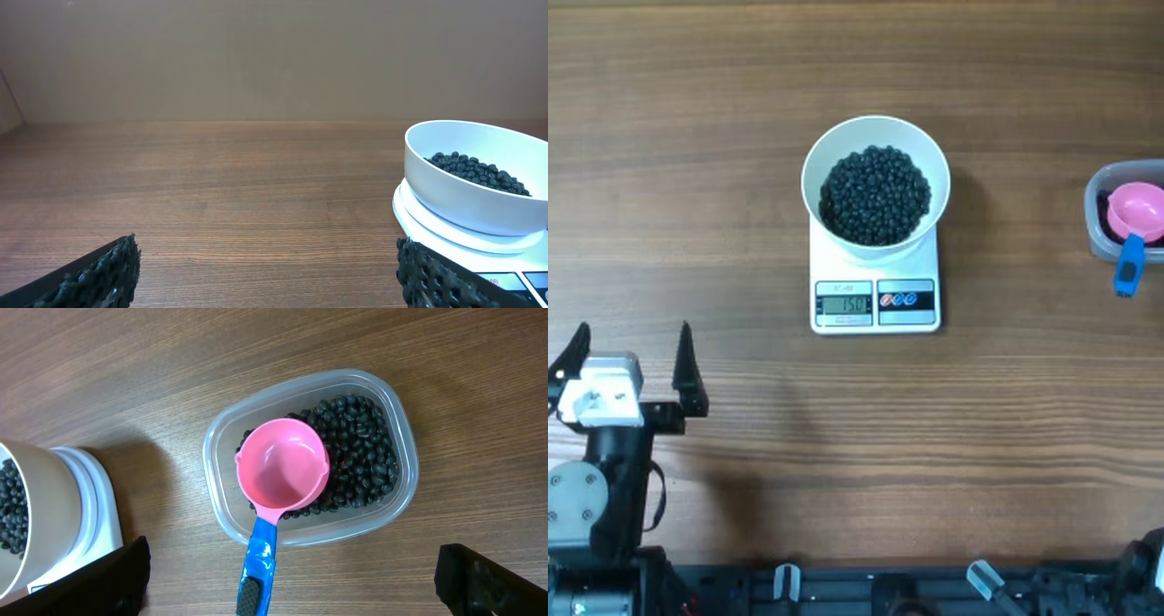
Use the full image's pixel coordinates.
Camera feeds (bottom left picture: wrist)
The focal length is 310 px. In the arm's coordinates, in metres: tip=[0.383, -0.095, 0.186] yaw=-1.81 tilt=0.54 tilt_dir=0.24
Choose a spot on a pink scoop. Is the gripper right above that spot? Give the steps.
Pink scoop: at (281, 466)
Where the gripper would land: (350, 497)
Gap right in the image ≈ -0.060 m
Gap up in the image ≈ 0.024 m
Image right, in the arm's axes = (cos(yaw), sin(yaw)) = (cos(-1.81), sin(-1.81)) = (-0.237, -0.972)
Image up, in the arm's axes = (-sin(yaw), cos(yaw)) = (0.972, -0.237)
Move = gap right × image right + gap up × image up = -0.060 × (-0.237, -0.972) + 0.024 × (0.972, -0.237) = (0.038, 0.053) m
Goal = tip + move = (0.383, -0.095) + (0.038, 0.053) = (0.421, -0.042) m
Length of the move = √(0.038² + 0.053²) = 0.065 m
Lined up (within 0.02 m)? 0.065 ≥ 0.02, so no
